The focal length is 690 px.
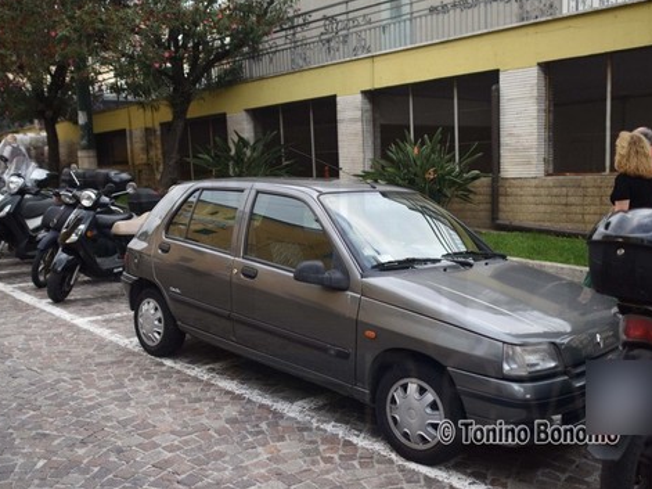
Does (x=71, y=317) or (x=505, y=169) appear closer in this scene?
(x=71, y=317)

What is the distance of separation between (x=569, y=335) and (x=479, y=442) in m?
0.77

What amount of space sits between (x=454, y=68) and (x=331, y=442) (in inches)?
381

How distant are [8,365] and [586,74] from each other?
31.6 ft

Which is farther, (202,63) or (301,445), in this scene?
(202,63)

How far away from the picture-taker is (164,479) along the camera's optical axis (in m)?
3.68

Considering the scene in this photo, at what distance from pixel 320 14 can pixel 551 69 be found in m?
8.93

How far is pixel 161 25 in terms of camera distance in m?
13.8

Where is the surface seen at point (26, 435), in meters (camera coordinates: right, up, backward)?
(-1.86, -1.19, -4.29)

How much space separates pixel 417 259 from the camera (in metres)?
4.42

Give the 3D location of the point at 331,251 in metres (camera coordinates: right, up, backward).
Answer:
(0.04, -0.05, -4.38)

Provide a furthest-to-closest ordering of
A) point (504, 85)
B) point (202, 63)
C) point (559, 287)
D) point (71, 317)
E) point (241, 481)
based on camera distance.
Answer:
point (202, 63) → point (504, 85) → point (71, 317) → point (559, 287) → point (241, 481)

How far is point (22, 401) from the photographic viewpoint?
492 cm

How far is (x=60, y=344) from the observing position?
6474mm

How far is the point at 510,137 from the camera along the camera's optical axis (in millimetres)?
11730

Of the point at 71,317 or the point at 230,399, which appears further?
the point at 71,317

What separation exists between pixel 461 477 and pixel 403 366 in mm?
671

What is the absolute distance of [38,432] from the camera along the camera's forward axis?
4.33 meters

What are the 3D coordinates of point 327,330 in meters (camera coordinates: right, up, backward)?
(0.01, -0.53, -4.26)

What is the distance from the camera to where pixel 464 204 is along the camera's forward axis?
1240 cm

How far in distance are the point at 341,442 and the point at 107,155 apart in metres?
21.6

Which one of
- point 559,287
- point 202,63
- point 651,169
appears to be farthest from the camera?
point 202,63

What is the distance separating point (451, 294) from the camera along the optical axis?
3.86 m
